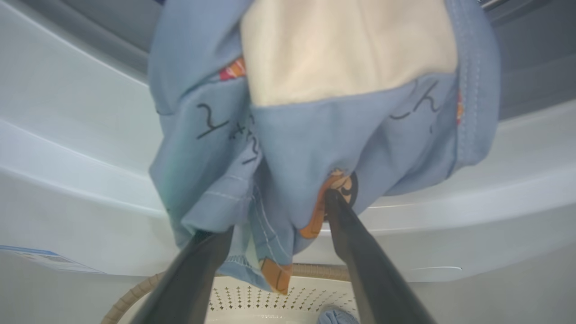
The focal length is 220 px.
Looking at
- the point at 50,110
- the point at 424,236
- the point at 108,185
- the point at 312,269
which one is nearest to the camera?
the point at 50,110

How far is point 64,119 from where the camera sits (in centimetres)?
9.1

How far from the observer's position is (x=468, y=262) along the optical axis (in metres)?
0.25

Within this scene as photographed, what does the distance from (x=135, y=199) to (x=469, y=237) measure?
24.5 centimetres

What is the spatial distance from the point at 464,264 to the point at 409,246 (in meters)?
0.13

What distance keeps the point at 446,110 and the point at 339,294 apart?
0.842ft

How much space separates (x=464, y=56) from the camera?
3.06 inches

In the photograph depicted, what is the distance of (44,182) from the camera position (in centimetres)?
10.8

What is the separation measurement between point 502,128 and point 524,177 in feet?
0.17

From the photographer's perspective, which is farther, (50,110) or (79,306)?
(79,306)

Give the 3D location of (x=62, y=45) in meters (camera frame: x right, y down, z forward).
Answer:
(-0.076, -0.038, 0.071)

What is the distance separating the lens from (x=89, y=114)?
0.09 meters

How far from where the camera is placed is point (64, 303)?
27.6 cm

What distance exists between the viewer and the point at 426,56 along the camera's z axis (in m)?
0.07

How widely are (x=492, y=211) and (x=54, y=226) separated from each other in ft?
0.98

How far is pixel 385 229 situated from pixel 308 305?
19.9 cm

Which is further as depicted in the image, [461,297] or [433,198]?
[461,297]

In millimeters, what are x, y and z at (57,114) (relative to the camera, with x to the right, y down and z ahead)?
(-96, -18, 89)

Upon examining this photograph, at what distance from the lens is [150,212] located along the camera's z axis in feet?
0.44

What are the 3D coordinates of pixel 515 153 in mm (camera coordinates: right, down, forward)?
(126, -2, 117)

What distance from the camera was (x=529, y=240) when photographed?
0.19 metres

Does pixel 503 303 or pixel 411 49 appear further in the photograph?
pixel 503 303

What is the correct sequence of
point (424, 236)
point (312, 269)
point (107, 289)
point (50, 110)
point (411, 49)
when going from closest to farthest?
point (411, 49)
point (50, 110)
point (424, 236)
point (312, 269)
point (107, 289)
